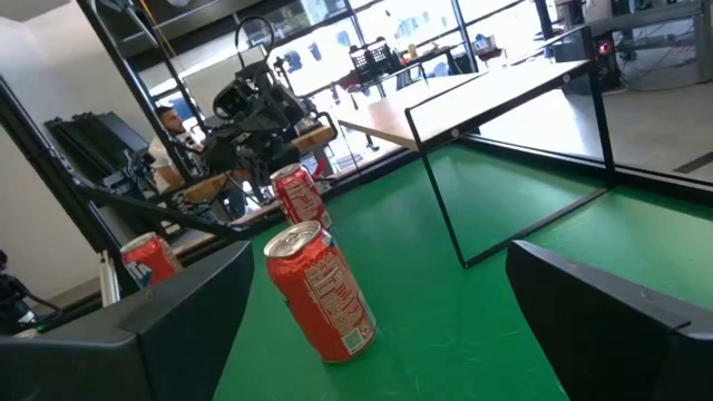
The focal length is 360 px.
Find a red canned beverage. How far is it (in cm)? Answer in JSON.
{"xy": [310, 274], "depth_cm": 30.3}
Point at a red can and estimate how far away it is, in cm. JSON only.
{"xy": [152, 263], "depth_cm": 47.4}
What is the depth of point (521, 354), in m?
0.28
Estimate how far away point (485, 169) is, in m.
0.60
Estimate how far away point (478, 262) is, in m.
0.40
